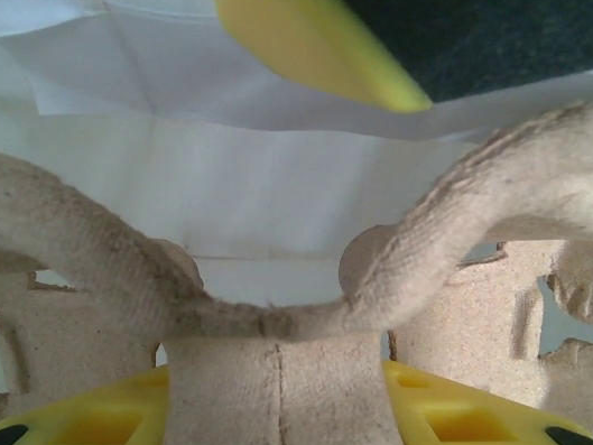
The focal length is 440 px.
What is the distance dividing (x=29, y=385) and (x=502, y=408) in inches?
3.61

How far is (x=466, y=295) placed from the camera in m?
0.09

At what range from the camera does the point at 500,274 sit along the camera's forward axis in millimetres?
96

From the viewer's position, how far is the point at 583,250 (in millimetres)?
99

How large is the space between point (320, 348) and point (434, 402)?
0.02 metres

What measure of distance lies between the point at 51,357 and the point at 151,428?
0.133 ft

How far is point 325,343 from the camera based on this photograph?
6.2 centimetres

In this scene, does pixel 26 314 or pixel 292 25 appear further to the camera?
pixel 26 314

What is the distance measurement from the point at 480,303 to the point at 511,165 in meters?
0.04

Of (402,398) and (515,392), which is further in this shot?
(515,392)

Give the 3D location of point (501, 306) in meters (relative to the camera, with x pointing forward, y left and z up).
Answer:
(0.098, -0.045, -0.018)

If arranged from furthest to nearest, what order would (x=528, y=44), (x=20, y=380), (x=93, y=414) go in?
1. (x=20, y=380)
2. (x=93, y=414)
3. (x=528, y=44)

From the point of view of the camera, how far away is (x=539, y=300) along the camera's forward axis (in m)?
0.10

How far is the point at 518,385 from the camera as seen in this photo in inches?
4.03

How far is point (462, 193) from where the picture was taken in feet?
0.20

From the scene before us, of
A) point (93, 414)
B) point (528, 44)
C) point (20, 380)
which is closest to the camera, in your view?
point (528, 44)

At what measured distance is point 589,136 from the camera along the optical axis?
6.2 cm

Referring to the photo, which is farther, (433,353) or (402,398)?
(433,353)

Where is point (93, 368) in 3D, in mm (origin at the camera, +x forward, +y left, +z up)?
(89, 42, -30)

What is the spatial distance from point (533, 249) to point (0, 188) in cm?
10.0

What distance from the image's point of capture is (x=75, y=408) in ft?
0.22

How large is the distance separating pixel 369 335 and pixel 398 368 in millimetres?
25

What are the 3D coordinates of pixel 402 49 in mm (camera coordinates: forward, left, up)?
(46, -11, 18)
